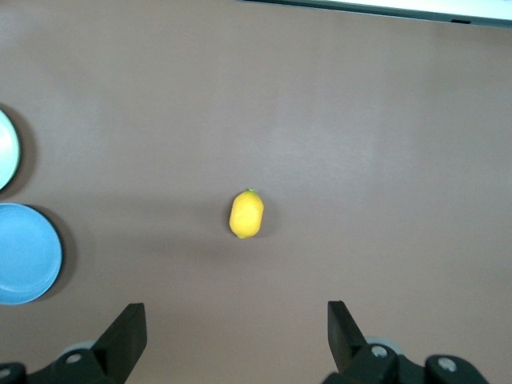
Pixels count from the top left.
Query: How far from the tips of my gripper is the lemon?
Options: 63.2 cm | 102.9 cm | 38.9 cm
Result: 38.9 cm
